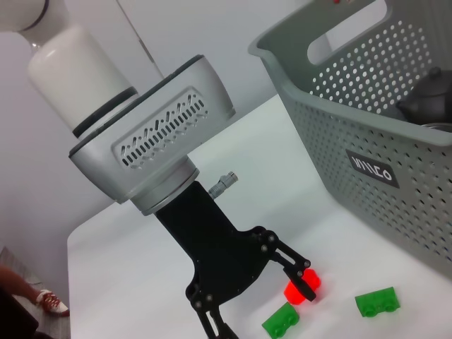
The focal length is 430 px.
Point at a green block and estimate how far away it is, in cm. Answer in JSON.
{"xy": [378, 301], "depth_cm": 34.6}
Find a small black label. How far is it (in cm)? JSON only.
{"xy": [380, 171], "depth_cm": 32.4}
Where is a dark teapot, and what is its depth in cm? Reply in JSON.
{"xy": [427, 105], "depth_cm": 48.0}
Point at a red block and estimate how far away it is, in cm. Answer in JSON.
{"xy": [294, 296], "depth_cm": 39.3}
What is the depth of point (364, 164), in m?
0.34
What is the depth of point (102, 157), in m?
0.28
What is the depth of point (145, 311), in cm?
49.2
